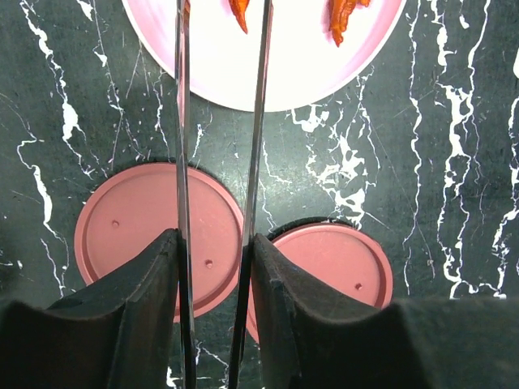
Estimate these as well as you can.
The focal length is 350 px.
(1) For alignment with the gripper, which side of the frame should the pink plate at (312,66) be shifted toward?
a) right b) left
Solution: b)
(2) gripper needs to avoid the food at (338,18) — move left or right?
a) left b) right
Solution: a)
(3) Say the robot moves its gripper 300 mm forward in the direction it's pointing. Would the fingertips end up past where they'd be level with the food at (338,18)?
a) No b) Yes
Solution: b)
